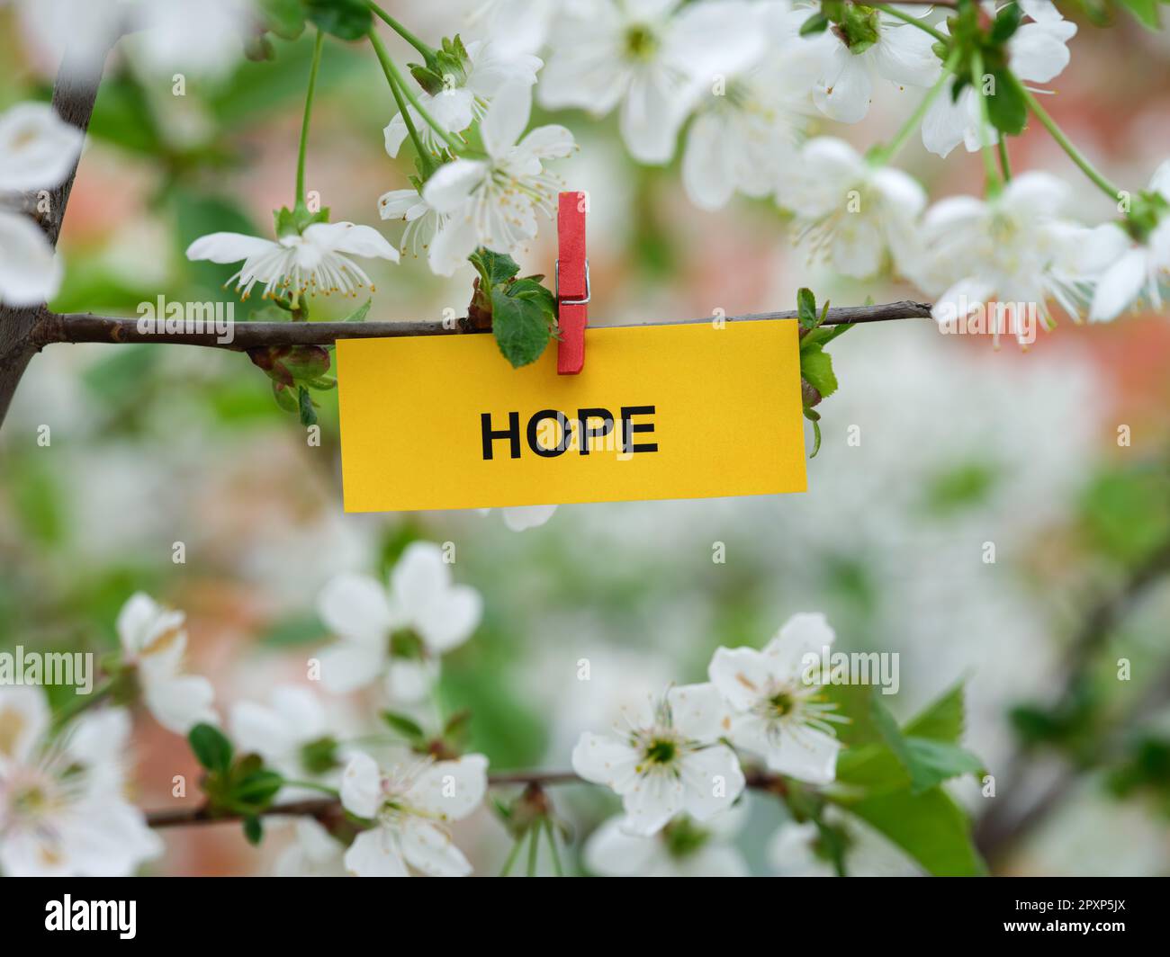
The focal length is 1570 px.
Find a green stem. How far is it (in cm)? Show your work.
Pixel: (305, 120)
Opposite edges: (296, 202), (319, 31)
Span in pixels = √((319 - 296)² + (202 - 31)²) = 173 px
Actual span ≈ 2.4 cm
Distance = focal length × actual span / span in pixels = 1570 × 2.4 / 173 = 21.8 cm
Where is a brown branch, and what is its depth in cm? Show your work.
Pixel: (362, 329)
Opposite edges: (31, 335), (923, 315)
Span in pixels = √((923 - 31)² + (335 - 315)²) = 892 px
Actual span ≈ 12.6 cm
Distance = focal length × actual span / span in pixels = 1570 × 12.6 / 892 = 22.2 cm
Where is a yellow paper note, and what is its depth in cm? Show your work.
Pixel: (572, 421)
Opposite edges: (344, 428), (800, 407)
Span in pixels = √((800 - 344)² + (428 - 407)²) = 456 px
Actual span ≈ 6.8 cm
Distance = focal length × actual span / span in pixels = 1570 × 6.8 / 456 = 23.4 cm
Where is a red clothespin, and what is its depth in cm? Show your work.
Pixel: (572, 283)
Opposite edges: (572, 192), (572, 374)
Span in pixels = 374 - 192 = 182 px
Actual span ≈ 2.6 cm
Distance = focal length × actual span / span in pixels = 1570 × 2.6 / 182 = 22.4 cm
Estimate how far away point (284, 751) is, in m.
0.284
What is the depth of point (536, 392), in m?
0.233
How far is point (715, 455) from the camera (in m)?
0.233
